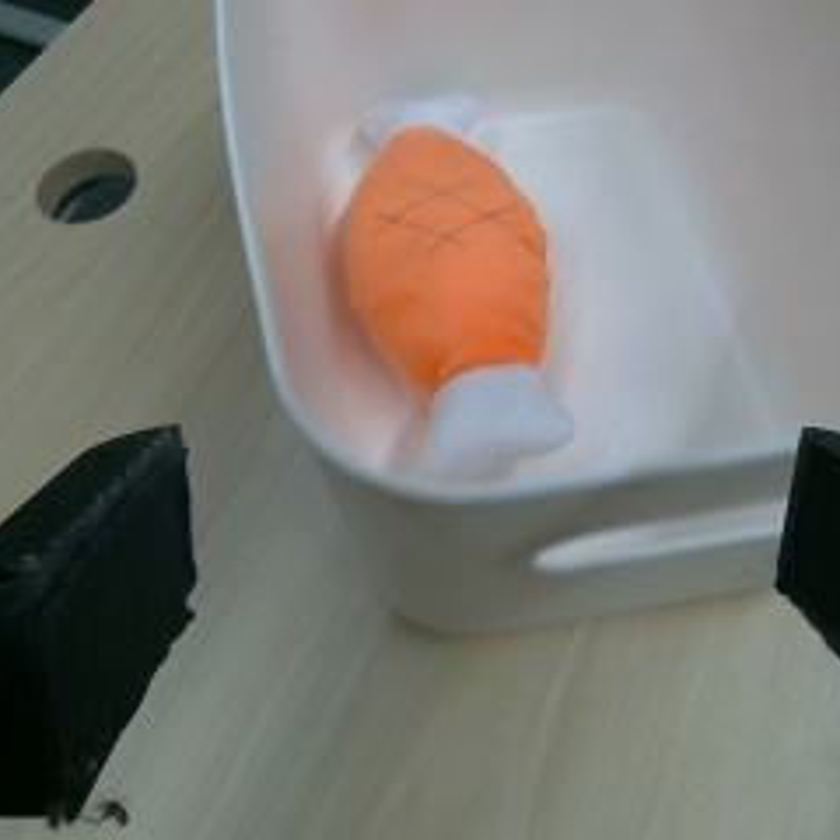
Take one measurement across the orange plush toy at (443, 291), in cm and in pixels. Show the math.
Actual size ≈ 7.3 cm
Edge pixels: (348, 304), (546, 277)
Size in the image = √((546 − 348)² + (304 − 277)²) = 200 px
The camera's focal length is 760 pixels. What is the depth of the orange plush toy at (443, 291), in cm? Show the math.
Distance = focal length × actual size ÷ size in the image = 760 × 7.3 ÷ 200 = 27.7 cm
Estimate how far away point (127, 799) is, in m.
0.247
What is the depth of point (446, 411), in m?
0.259
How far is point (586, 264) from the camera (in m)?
0.326
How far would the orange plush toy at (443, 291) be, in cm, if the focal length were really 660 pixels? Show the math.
Distance = focal length × actual size ÷ size in the image = 660 × 7.3 ÷ 200 = 24.1 cm
